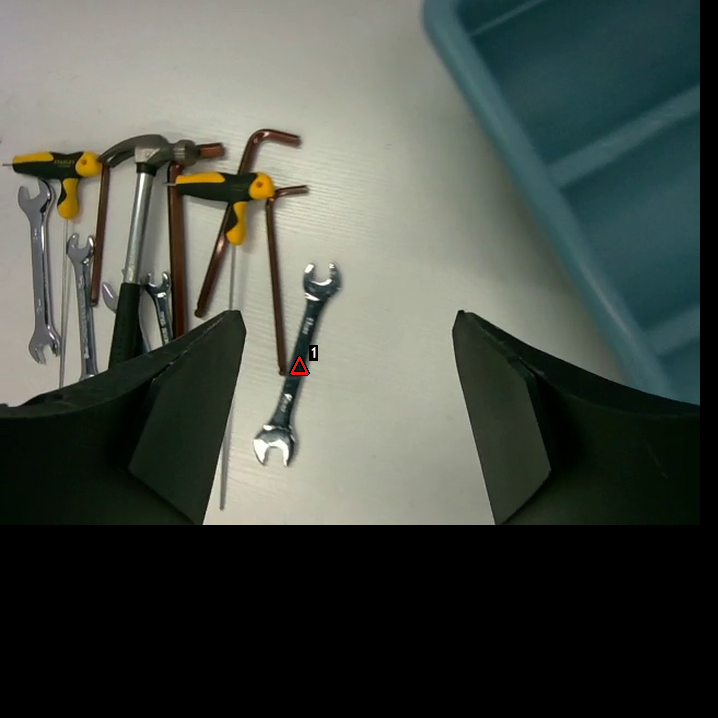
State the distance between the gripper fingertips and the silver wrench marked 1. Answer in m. 0.189
